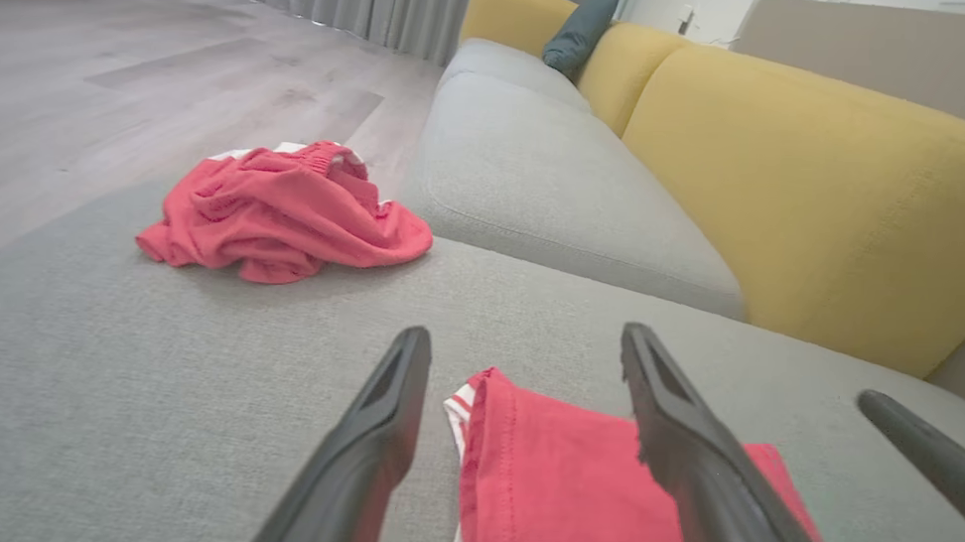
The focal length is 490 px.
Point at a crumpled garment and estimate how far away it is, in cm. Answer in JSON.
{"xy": [285, 212], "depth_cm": 31.1}
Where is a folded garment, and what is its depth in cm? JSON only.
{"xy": [572, 514], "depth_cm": 21.8}
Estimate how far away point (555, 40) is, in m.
2.356
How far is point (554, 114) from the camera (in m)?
1.275
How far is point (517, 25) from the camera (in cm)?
254.6
